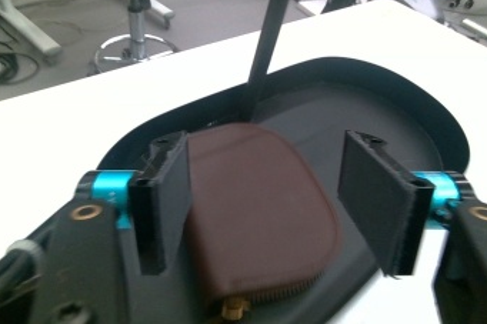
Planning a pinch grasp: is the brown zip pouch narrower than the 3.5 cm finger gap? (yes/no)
no

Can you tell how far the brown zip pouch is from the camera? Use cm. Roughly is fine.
roughly 16 cm

